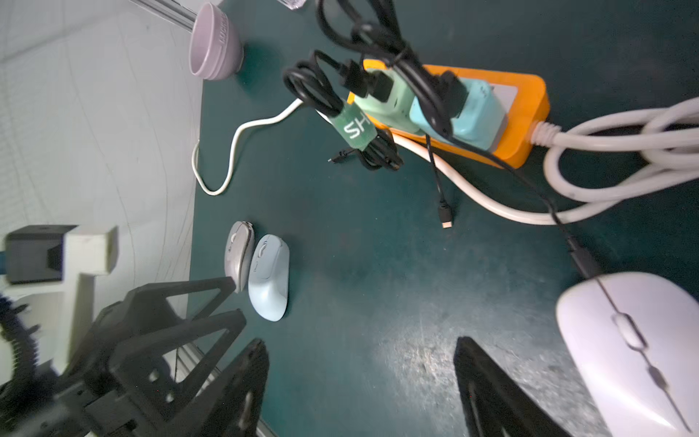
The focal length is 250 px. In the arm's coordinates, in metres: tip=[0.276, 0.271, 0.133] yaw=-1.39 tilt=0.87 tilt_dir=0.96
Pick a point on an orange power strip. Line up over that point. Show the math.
Orange power strip: at (526, 109)
Where the gripper would land: (464, 298)
Error right in the image ≈ 0.051 m
Error up in the image ≈ 0.115 m
Image right, in the arm's axes = (cos(yaw), sin(yaw)) = (cos(-1.39), sin(-1.39)) = (0.180, -0.984)
Image up, in the arm's axes = (-sin(yaw), cos(yaw)) = (0.984, 0.180)
Move = error right × image right + error up × image up = 0.051 × (0.180, -0.984) + 0.115 × (0.984, 0.180) = (0.122, -0.029) m
Goal = tip + move = (0.276, 0.271) + (0.122, -0.029) = (0.398, 0.242) m
Length of the move = √(0.122² + (-0.029)²) = 0.125 m
Lined up before moving (within 0.02 m)? 0.125 ≥ 0.02, so no
